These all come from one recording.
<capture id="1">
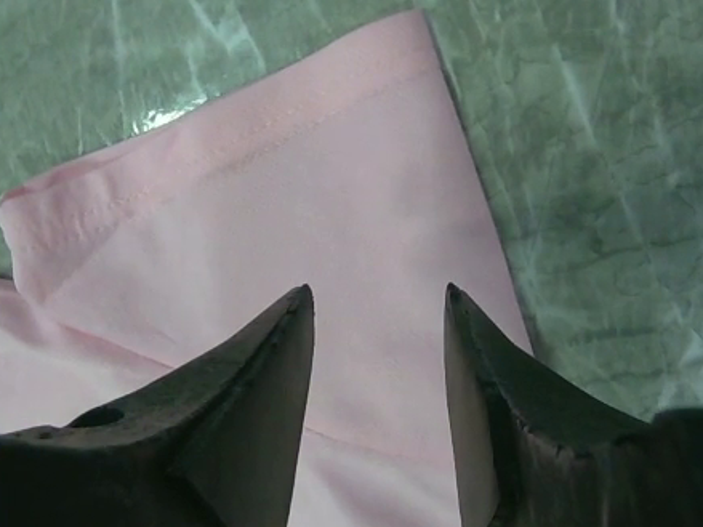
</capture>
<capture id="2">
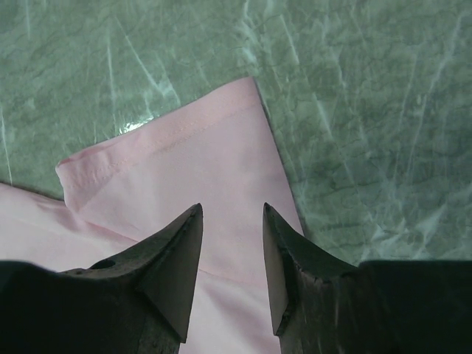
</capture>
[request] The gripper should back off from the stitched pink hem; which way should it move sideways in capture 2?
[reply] right
